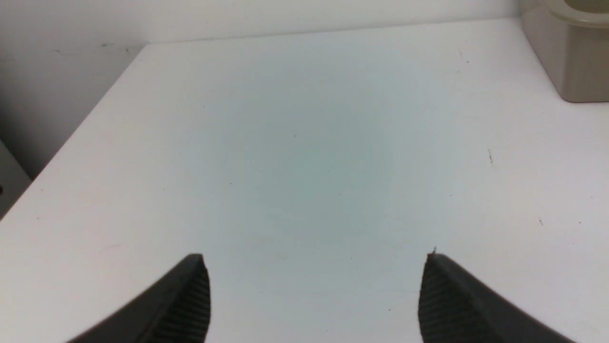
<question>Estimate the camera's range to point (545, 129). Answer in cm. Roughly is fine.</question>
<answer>36</answer>
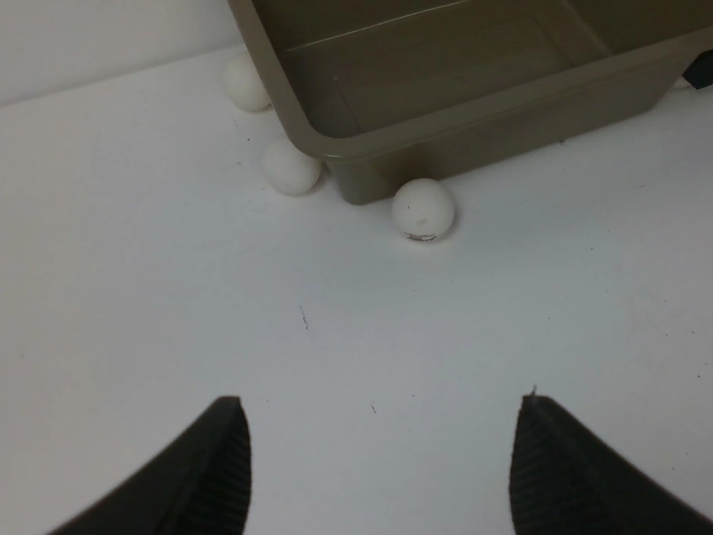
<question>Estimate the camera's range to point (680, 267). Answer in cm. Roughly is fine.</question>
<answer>43</answer>
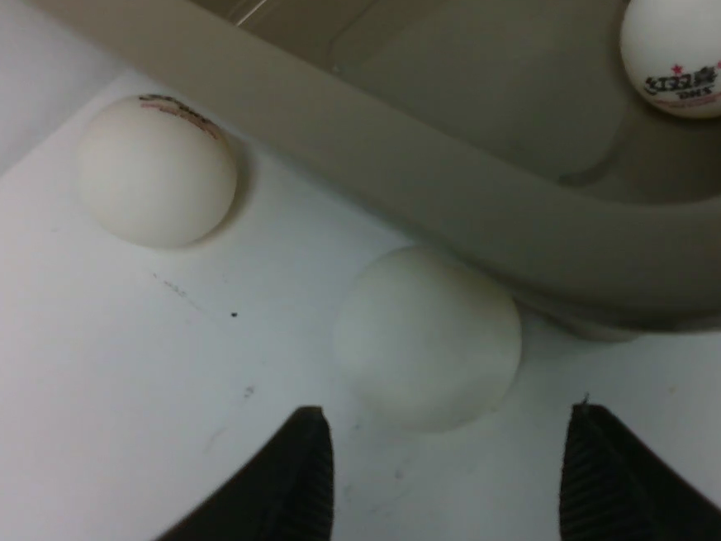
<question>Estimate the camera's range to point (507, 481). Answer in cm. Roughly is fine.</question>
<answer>17</answer>
